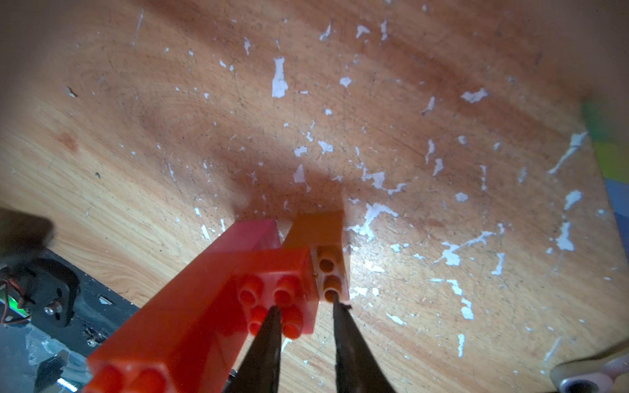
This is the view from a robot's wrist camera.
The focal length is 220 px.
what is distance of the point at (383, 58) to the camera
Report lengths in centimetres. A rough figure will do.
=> 11 centimetres
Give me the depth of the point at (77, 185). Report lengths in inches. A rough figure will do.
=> 8 inches
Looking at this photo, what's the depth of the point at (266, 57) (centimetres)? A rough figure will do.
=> 12 centimetres
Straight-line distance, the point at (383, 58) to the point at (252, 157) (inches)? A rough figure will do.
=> 4 inches
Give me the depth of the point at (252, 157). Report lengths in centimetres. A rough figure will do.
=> 14 centimetres
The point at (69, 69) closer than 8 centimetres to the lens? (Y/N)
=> N
